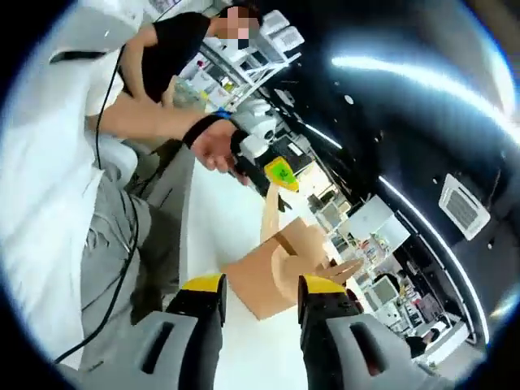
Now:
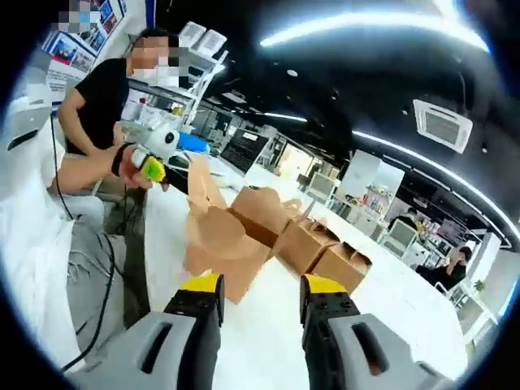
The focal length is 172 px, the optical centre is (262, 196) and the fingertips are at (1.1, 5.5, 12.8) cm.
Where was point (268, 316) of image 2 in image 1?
[281, 336]
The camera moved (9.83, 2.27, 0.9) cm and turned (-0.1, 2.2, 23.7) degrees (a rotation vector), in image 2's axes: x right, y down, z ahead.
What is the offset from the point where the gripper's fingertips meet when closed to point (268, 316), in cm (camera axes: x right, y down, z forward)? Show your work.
In image 1: (281, 336)
Lens distortion: too large to triangulate
Estimated depth ≈ 19.6 cm
Right of the camera ≈ 0.8 cm
Down from the camera ≈ 16.8 cm
Offset = (right, down, depth) − fingertips = (0.8, 16.8, 19.6) − (1.1, 5.5, 12.8) = (-0.3, 11.3, 6.8) cm
Between the fingers? no
